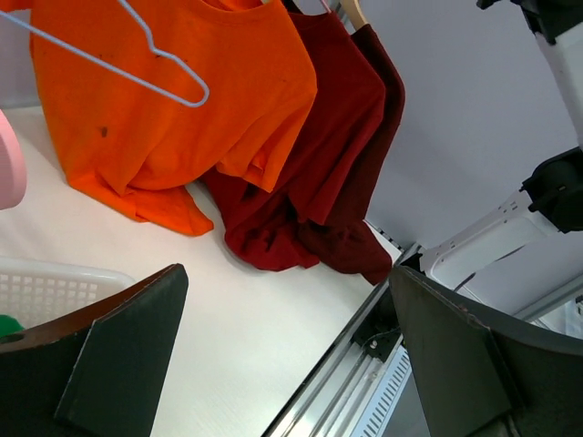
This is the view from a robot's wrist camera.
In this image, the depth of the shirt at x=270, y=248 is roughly 25 inches.
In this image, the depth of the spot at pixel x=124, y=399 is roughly 4 inches.
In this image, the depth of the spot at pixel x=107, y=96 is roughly 20 inches.
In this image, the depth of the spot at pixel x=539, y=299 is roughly 33 inches.
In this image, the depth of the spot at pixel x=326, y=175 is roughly 22 inches.
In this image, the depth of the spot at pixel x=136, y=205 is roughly 24 inches.
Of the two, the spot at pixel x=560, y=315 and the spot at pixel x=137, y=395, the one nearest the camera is the spot at pixel x=137, y=395.
